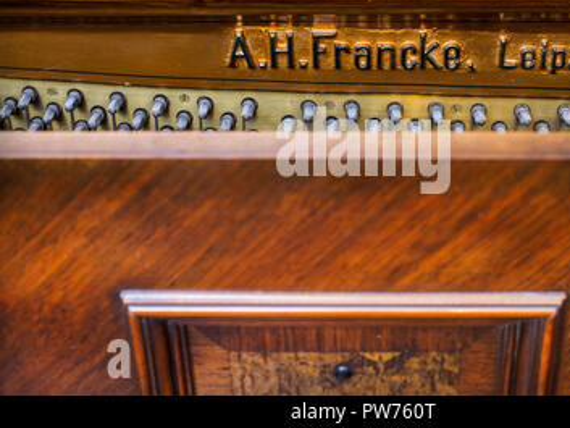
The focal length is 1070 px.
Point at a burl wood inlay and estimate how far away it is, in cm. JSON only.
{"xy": [359, 381], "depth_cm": 58.2}
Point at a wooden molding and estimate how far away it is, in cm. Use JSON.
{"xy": [344, 333], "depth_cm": 56.5}
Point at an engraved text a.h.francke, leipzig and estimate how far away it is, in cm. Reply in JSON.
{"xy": [448, 55], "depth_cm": 67.8}
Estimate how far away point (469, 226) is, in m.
0.532
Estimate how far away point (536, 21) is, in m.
0.665
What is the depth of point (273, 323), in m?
0.560
